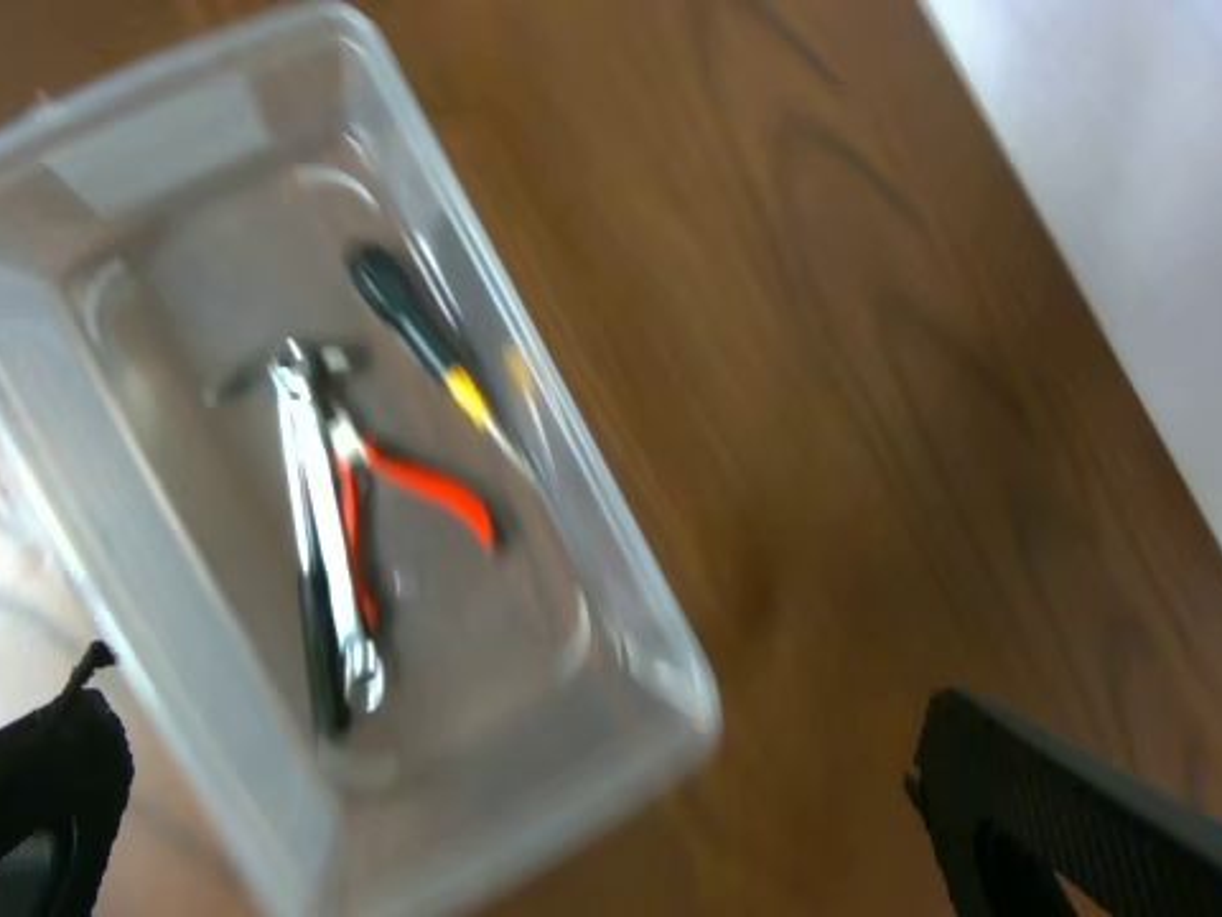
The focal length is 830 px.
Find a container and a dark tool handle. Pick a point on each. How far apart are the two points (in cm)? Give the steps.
Container: pixel (123, 243), depth: about 38.5 cm
Dark tool handle: pixel (378, 271), depth: about 38.8 cm
Gap in the image plane: about 12.0 cm
Depth gap = 38.8 - 38.5 = 0.3 cm
Total distance = sqrt(gap in the image plane^2 + depth gap^2) = sqrt(12.0^2 + 0.3^2) = 12.0 cm
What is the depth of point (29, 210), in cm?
31.8
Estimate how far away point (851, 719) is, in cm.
43.6
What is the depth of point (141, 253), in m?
0.39
